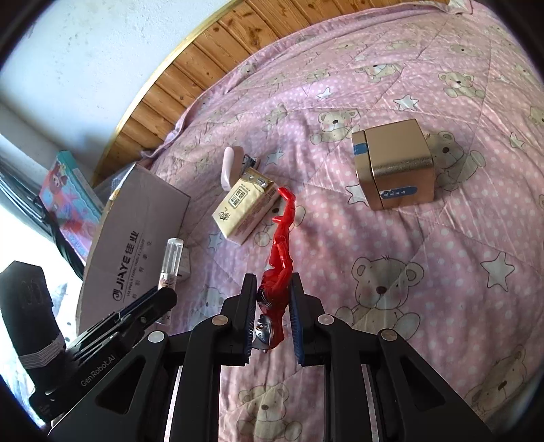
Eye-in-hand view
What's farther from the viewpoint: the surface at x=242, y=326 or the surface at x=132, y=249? The surface at x=132, y=249.
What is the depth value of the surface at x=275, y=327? 0.106m.
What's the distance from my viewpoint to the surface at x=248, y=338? 0.074m.
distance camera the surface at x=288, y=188 0.216m.
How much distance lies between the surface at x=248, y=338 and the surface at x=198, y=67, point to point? 0.654m.
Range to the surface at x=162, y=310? 0.140m.
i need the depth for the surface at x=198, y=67 0.451m.
